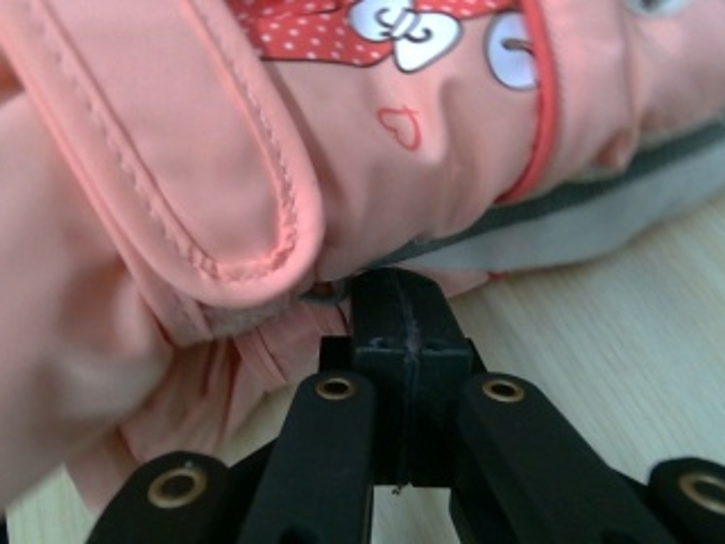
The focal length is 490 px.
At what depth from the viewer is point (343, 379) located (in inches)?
2.82

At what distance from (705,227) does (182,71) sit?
13.2 centimetres

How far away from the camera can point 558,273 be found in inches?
4.66

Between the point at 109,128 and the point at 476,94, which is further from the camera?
the point at 476,94

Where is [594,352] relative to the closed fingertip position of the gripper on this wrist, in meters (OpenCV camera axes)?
(0.054, 0.014, 0.014)

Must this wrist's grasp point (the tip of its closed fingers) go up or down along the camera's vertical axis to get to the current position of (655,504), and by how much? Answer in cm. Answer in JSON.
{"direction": "down", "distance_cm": 2.0}

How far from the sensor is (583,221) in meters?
0.11

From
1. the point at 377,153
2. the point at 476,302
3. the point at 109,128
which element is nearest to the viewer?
the point at 109,128

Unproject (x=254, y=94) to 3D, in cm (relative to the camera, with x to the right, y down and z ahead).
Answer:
(-1.6, -2.7, 7.3)

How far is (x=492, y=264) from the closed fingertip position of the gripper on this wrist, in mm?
28

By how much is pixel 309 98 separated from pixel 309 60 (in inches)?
0.68

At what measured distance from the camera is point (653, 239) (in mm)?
115

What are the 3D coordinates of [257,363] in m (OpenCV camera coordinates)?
(-0.024, 0.021, 0.112)

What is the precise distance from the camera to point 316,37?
0.327ft

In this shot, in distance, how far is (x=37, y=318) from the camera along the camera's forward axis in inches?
2.78

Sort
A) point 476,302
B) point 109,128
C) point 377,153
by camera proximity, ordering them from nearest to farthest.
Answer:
point 109,128, point 377,153, point 476,302

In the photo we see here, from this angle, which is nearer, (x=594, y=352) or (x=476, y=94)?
(x=476, y=94)

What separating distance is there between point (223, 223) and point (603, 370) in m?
0.10

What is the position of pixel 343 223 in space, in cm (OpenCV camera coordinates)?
(-0.3, -0.8, 8.4)

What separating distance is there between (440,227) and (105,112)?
0.06 m

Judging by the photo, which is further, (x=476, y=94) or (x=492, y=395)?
(x=476, y=94)

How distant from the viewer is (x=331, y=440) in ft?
0.20

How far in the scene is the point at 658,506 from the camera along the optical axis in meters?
0.06

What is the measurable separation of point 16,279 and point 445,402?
67mm

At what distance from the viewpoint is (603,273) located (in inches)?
4.53

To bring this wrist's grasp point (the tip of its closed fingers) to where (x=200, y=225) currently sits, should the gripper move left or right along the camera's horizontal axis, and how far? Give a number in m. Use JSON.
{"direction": "left", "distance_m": 0.028}

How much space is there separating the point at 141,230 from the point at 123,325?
20mm
